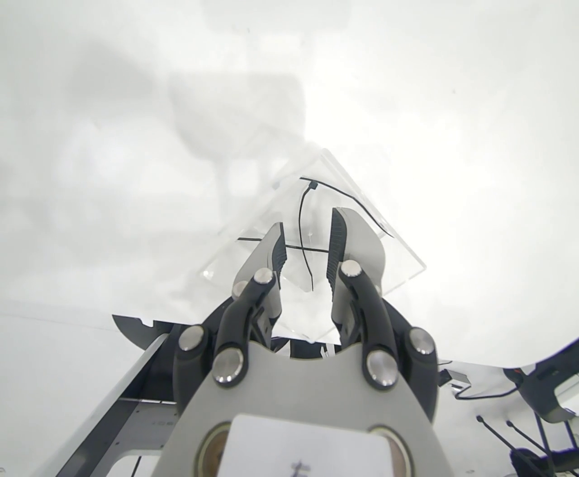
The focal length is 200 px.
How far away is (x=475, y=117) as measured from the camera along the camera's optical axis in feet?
0.40

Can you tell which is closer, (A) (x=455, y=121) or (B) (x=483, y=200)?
(A) (x=455, y=121)

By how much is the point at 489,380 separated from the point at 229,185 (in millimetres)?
2616

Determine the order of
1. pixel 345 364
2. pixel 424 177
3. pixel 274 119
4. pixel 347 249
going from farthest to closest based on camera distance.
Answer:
pixel 424 177 > pixel 274 119 > pixel 347 249 > pixel 345 364

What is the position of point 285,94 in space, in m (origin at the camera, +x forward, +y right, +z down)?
(0.110, -0.012, -0.071)

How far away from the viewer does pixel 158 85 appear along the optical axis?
0.10 m

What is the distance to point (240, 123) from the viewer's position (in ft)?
0.38

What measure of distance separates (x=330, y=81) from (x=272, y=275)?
4.15 inches

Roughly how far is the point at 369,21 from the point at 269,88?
0.06 metres

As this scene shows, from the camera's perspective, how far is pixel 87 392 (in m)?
1.33

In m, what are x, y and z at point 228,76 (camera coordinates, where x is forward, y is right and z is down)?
(0.104, -0.041, -0.076)

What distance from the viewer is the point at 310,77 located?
0.11m

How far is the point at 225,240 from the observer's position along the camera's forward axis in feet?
0.49

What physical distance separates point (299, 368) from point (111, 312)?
203 millimetres

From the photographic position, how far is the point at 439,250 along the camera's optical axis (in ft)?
0.56

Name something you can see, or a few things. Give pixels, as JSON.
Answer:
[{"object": "black zip tie", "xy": [300, 221]}, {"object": "clear plate", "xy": [271, 202]}]

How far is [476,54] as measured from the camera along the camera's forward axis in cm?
10.7

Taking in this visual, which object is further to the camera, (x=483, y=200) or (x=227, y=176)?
(x=483, y=200)
